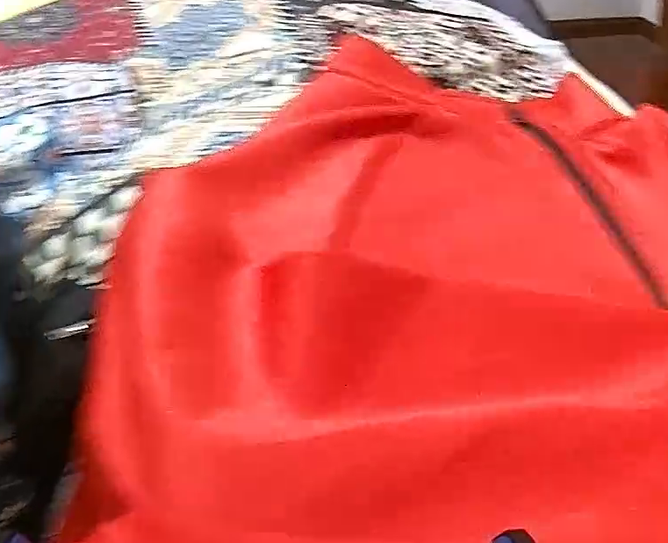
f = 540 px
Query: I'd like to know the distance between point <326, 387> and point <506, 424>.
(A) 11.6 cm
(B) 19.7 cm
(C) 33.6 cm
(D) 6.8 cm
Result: (D) 6.8 cm
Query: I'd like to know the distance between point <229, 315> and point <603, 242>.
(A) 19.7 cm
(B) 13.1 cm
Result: (A) 19.7 cm
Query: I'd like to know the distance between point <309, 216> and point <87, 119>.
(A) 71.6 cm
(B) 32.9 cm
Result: (B) 32.9 cm
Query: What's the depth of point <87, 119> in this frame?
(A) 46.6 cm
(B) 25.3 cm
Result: (A) 46.6 cm
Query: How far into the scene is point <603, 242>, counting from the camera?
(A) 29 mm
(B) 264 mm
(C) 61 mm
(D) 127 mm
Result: (B) 264 mm
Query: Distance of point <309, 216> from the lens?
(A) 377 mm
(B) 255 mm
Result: (B) 255 mm
